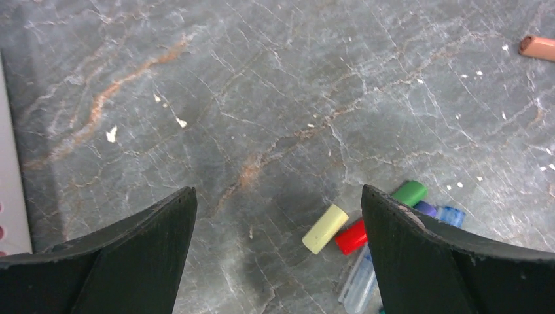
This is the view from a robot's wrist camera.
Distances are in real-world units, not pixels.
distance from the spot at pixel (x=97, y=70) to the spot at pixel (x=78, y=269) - 176 mm
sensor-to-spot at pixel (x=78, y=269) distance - 63 mm
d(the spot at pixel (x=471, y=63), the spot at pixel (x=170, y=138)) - 208 mm
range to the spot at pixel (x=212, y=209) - 180 mm
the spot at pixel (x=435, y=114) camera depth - 185 mm
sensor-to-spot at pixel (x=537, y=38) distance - 180 mm
